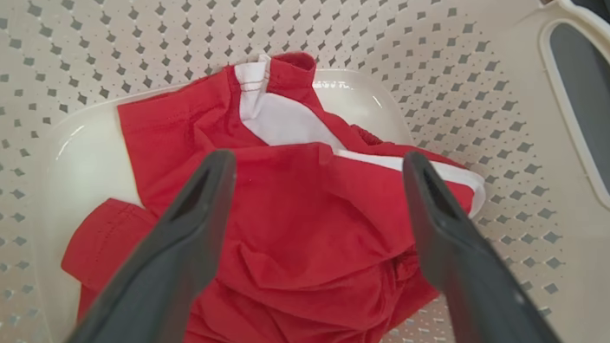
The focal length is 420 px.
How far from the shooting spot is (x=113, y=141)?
0.265 m

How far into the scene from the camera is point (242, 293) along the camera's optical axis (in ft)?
0.779

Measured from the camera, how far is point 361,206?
9.03 inches

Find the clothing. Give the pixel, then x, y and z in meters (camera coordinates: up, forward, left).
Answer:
[295,236], at (-0.036, 0.237, 0.005)

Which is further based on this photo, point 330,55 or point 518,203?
point 330,55

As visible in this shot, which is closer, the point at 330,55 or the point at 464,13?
the point at 464,13

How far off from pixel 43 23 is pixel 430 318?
0.839 feet

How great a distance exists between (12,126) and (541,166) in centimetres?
29.0

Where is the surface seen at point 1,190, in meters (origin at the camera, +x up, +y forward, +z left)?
(-0.010, 0.225, 0.162)

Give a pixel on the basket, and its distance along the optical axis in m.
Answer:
(17, 35), 0.190 m

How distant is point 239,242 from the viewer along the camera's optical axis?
0.781 ft

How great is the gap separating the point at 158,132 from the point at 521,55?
8.49 inches

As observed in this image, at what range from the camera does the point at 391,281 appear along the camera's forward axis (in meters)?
0.239

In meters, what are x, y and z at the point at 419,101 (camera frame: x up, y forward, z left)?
(0.048, 0.285, -0.080)

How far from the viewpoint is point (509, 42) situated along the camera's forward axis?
22.0 cm

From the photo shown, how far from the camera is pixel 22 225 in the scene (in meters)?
0.238

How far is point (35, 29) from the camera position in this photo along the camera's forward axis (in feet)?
0.633

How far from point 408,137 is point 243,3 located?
0.146 metres

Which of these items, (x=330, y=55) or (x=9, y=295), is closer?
(x=9, y=295)
